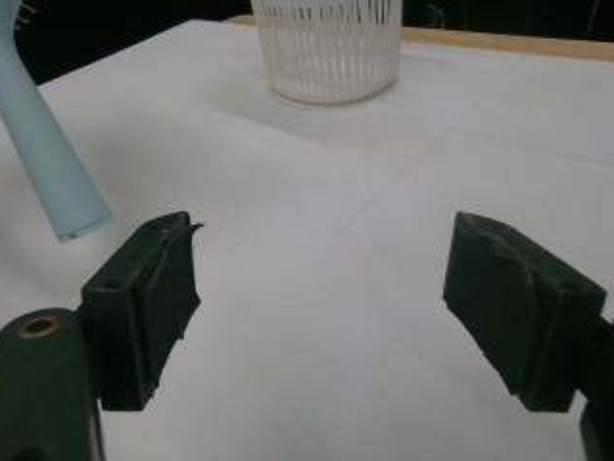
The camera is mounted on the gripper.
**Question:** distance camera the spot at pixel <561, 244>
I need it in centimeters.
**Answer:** Depth: 20.8 centimeters.

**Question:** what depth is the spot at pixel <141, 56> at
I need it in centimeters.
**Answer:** Around 53.8 centimeters.

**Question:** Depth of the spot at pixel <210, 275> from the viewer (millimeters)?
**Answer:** 226 millimeters from the camera.

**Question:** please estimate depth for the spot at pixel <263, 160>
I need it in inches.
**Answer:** It's 12.1 inches away.

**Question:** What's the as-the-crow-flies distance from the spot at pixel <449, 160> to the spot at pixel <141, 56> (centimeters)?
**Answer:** I'd say 44.8 centimeters.

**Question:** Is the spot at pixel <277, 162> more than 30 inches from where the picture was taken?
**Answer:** No

